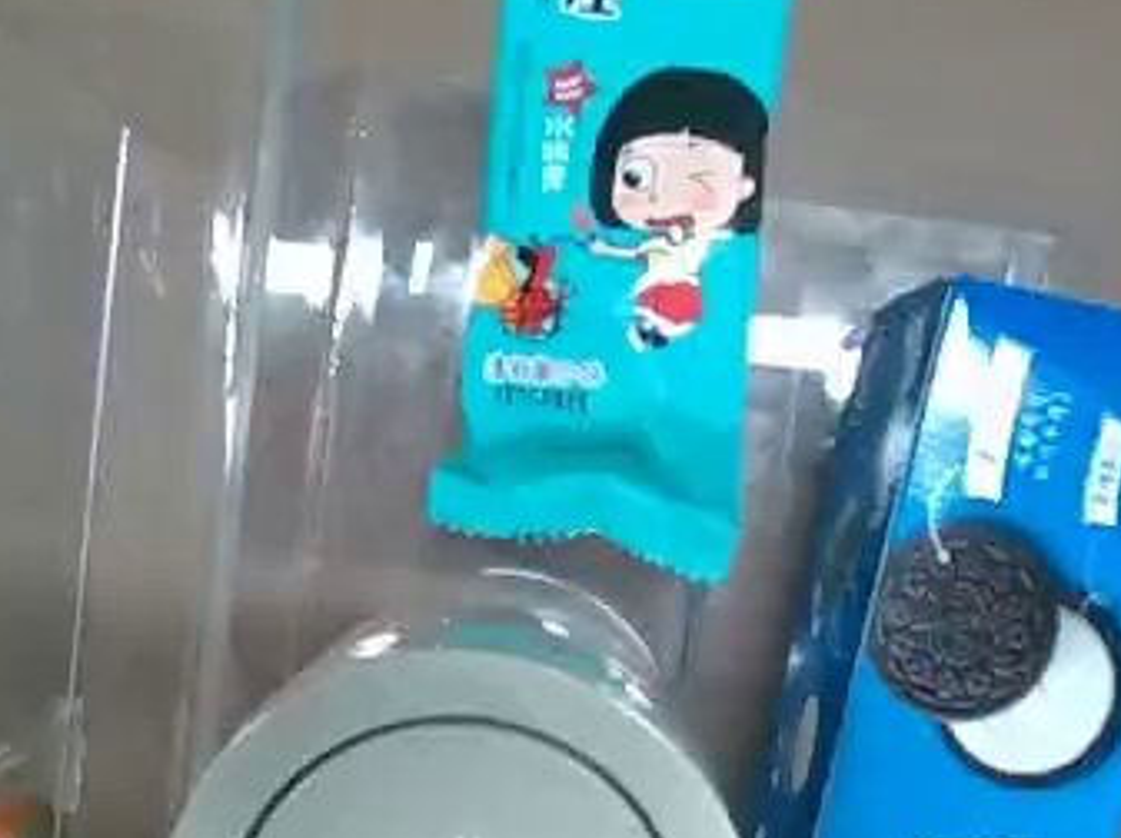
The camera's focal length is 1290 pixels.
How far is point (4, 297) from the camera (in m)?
0.33
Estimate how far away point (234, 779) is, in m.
0.17
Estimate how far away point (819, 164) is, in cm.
33.1
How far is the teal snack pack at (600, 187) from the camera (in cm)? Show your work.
Actual size ~ 4.3 cm
Edge pixels: (491, 173), (758, 209)
Size in the image = sqrt((758 - 491)**2 + (209 - 173)**2) = 269 px
Depth = focal length * actual size / size in the image = 1290 * 4.3 / 269 = 20.6 cm
